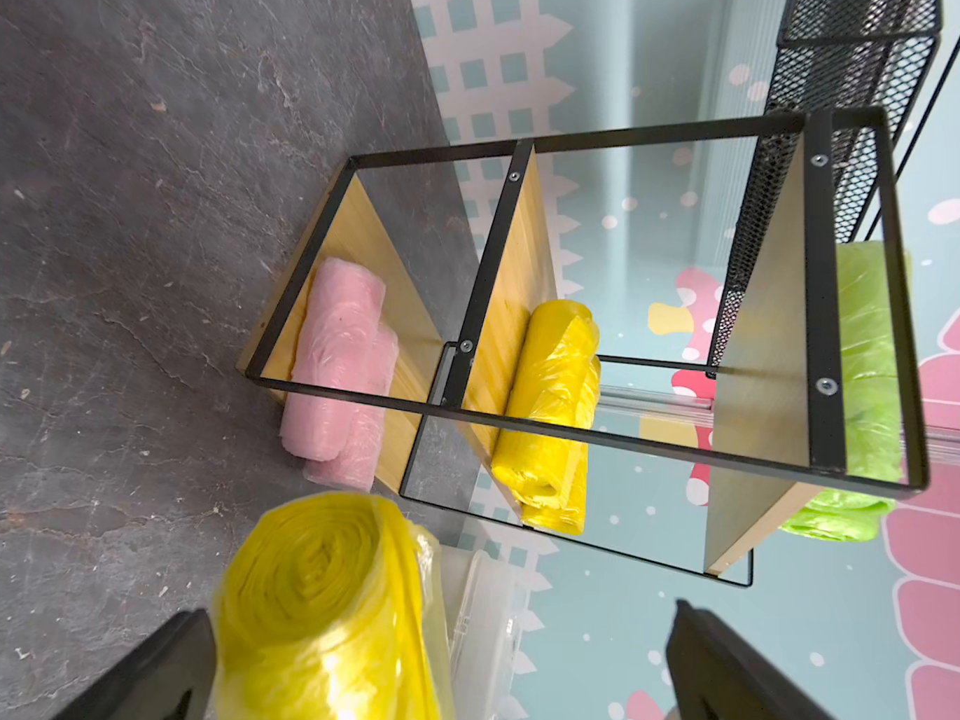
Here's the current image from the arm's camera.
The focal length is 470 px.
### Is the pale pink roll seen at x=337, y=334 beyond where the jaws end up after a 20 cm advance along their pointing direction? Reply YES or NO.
YES

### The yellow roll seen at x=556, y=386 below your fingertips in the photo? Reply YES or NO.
NO.

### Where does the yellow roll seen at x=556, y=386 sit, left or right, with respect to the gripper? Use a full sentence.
The side of the gripper that the yellow roll seen at x=556, y=386 is on is the right.

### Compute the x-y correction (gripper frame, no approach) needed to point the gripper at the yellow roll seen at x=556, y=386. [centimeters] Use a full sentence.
The alignment correction needed for the yellow roll seen at x=556, y=386 in the gripper's own frame is 8.6 cm right and 6.7 cm down.

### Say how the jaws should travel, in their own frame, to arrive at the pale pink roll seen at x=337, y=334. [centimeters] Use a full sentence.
The fingertips will meet the pale pink roll seen at x=337, y=334 after a gripper-frame move of 7.3 cm left, 4.7 cm down and 27.2 cm forward.

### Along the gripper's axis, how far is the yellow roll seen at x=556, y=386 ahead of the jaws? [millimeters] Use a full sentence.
The gripper's remaining advance to be level with the yellow roll seen at x=556, y=386 is 229 mm.

